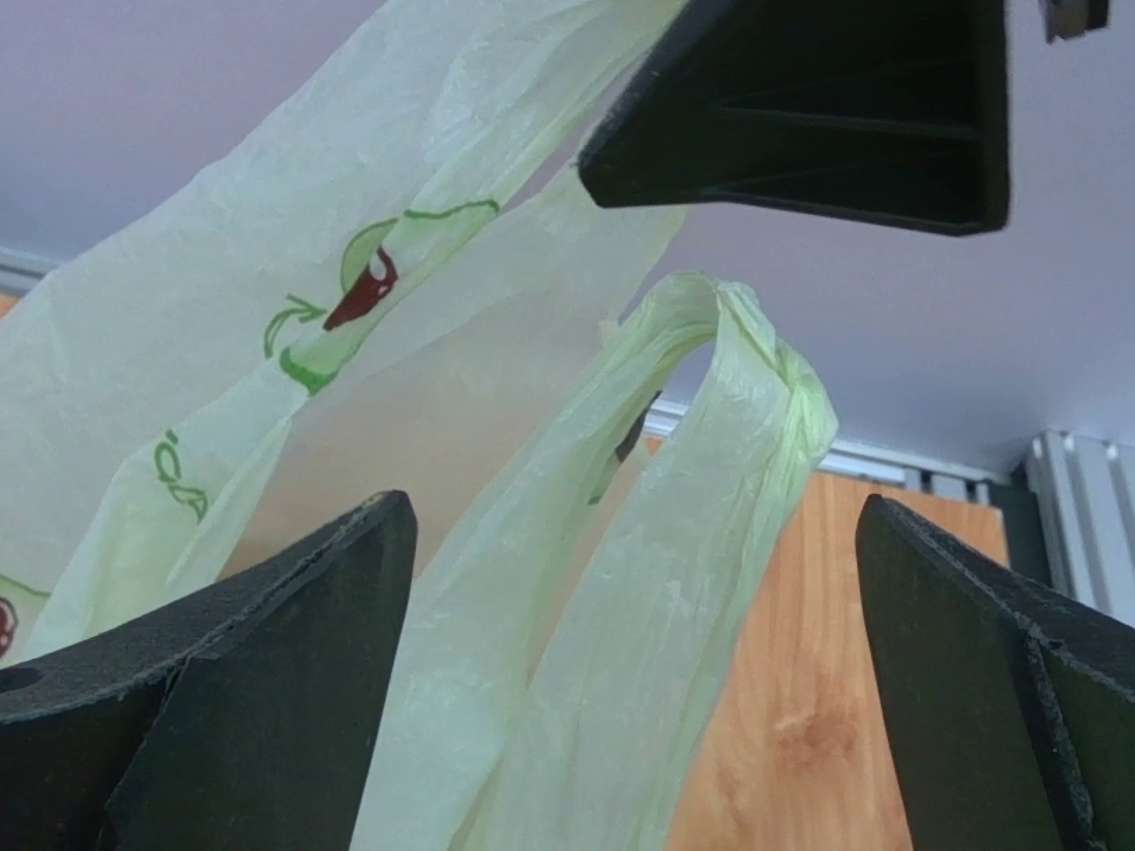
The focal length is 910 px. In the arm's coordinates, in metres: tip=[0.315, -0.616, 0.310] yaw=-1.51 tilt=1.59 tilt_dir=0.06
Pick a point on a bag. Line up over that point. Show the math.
Bag: pixel (70, 459)
Spot straight below the gripper: below the image
Gap right in the image ≈ -0.147 m
Gap up in the image ≈ 0.070 m
Image right, in the arm's axes = (cos(yaw), sin(yaw)) = (cos(-1.51), sin(-1.51)) = (0.061, -0.998)
Image up, in the arm's axes = (-sin(yaw), cos(yaw)) = (0.998, 0.061)
Move = gap right × image right + gap up × image up = -0.147 × (0.061, -0.998) + 0.070 × (0.998, 0.061) = (0.061, 0.151) m
Goal = tip + move = (0.315, -0.616) + (0.061, 0.151) = (0.376, -0.465) m
Distance to move = √(0.061² + 0.151²) = 0.163 m
Lined up before moving (within 0.02 m)? 0.163 ≥ 0.02, so no
